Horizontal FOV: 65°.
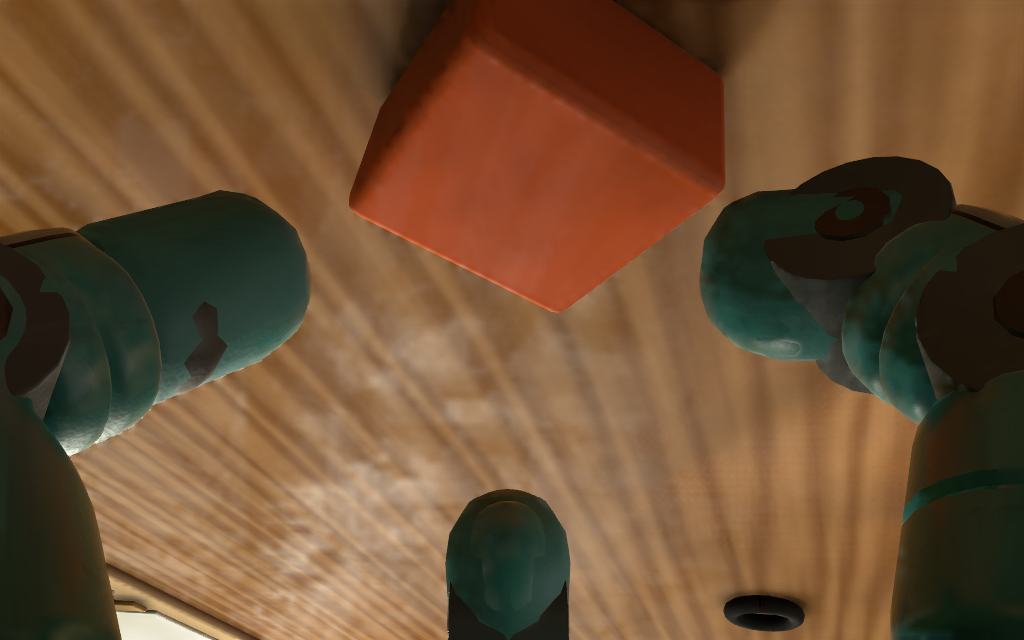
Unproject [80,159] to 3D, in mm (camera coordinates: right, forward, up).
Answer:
(-104, 192, 39)

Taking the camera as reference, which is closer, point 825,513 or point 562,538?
point 562,538

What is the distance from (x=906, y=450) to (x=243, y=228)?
0.735 feet

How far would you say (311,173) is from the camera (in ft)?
0.606

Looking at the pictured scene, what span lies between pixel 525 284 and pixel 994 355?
97mm

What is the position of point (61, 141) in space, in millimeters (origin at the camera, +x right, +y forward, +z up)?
(-106, 188, 42)

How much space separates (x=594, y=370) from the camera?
0.237 metres

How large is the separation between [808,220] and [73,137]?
16.8cm

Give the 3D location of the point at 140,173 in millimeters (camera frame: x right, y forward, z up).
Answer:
(-90, 193, 35)

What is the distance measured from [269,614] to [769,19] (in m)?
0.536

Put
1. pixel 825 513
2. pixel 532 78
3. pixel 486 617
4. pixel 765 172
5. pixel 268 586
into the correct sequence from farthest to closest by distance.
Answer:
pixel 268 586 → pixel 825 513 → pixel 765 172 → pixel 486 617 → pixel 532 78

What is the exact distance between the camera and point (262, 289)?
0.319 feet

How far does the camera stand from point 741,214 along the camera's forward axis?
4.03 inches

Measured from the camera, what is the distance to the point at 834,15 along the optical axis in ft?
0.443

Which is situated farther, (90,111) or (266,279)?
(90,111)

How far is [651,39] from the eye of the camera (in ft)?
0.451

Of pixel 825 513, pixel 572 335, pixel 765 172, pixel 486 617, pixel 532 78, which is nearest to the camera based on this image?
pixel 532 78

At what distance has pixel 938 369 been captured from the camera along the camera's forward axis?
0.238ft

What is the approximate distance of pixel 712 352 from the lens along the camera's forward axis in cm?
22.1

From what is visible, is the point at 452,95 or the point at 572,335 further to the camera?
the point at 572,335

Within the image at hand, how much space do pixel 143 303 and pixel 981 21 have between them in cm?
13.5

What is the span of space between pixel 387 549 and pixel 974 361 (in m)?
0.365

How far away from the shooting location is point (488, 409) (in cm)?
26.6
